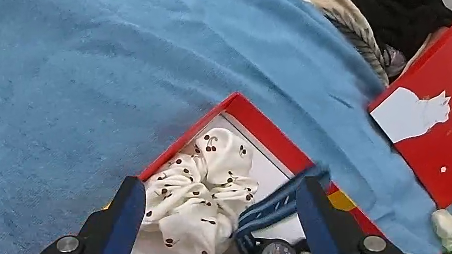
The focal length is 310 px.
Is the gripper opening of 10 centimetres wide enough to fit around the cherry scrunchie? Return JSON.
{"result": true}
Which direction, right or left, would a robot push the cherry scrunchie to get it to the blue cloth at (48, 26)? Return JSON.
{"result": "left"}
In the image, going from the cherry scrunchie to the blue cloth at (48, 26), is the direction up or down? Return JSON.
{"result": "up"}
